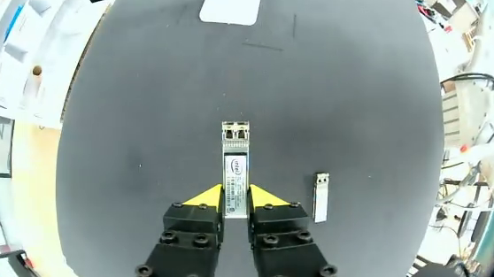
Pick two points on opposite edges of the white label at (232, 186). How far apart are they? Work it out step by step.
Actual size ≈ 1.4 cm
Edge pixels: (224, 186), (247, 186)
Apparent size = 247 - 224 = 23 px
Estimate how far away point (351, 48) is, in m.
0.215
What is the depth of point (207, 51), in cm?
22.6
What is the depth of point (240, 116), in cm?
20.7
